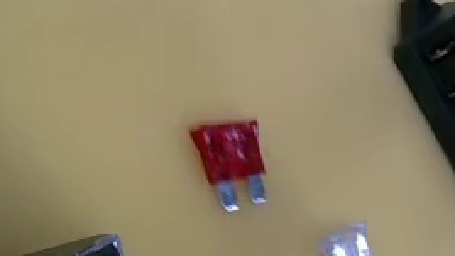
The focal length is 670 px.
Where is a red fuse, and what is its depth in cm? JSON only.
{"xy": [227, 148], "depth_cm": 14.8}
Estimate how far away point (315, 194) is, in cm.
17.0
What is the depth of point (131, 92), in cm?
13.5
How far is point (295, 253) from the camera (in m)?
0.16
